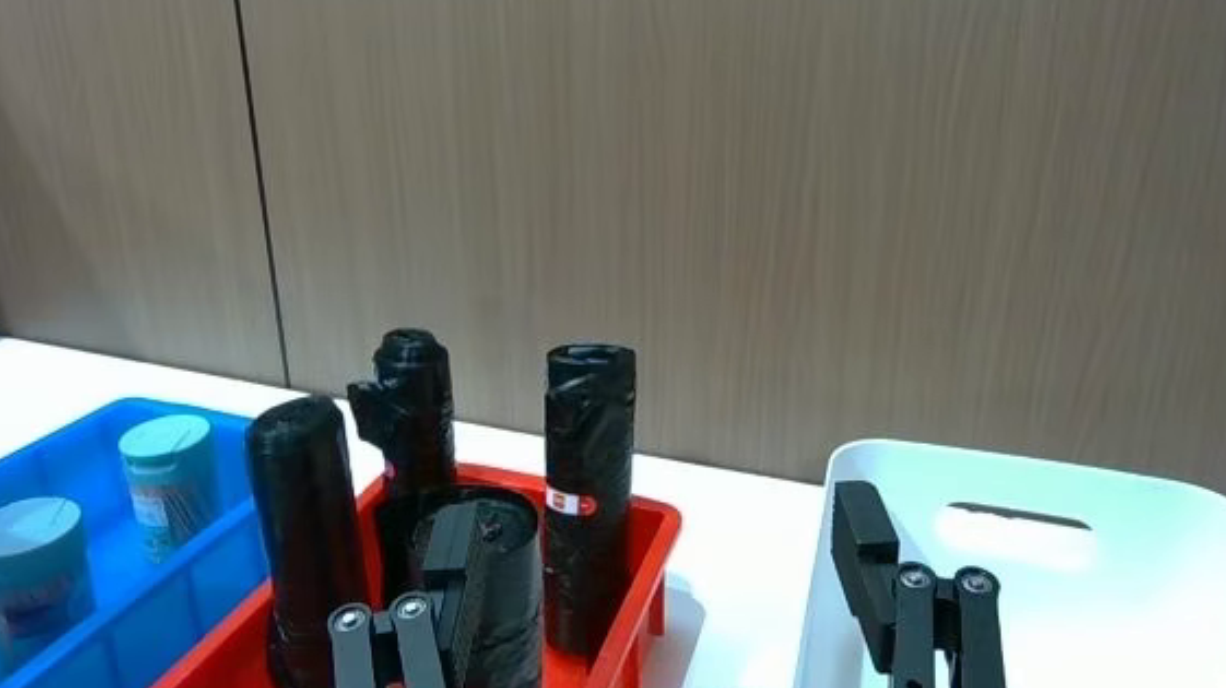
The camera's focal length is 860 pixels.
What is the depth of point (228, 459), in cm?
53.8
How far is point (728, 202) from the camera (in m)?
0.577
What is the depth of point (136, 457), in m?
0.486
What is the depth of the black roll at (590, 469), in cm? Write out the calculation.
Real size ≈ 16.5 cm
Endpoints: (590, 346), (590, 658)
Size in the image = 658 - 346 = 312 px
Distance = focal length · real size / size in the image = 860 · 16.5 / 312 = 45.5 cm
